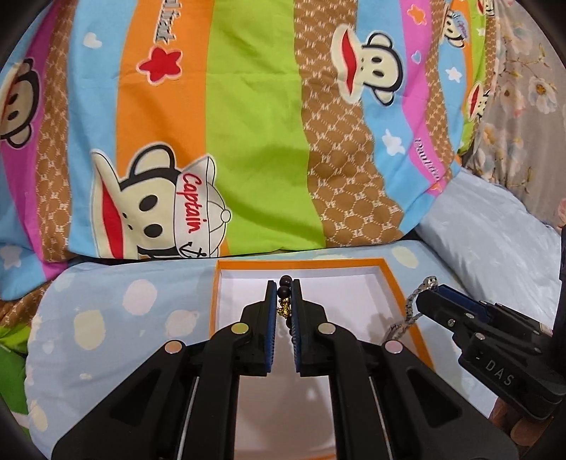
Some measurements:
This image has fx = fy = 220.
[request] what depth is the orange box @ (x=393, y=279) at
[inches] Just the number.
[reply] 9.4
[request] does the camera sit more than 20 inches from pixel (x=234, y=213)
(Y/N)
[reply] N.
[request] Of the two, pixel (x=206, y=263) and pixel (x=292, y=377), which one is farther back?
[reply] pixel (x=206, y=263)
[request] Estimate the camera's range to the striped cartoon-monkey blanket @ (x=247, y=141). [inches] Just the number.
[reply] 11.0
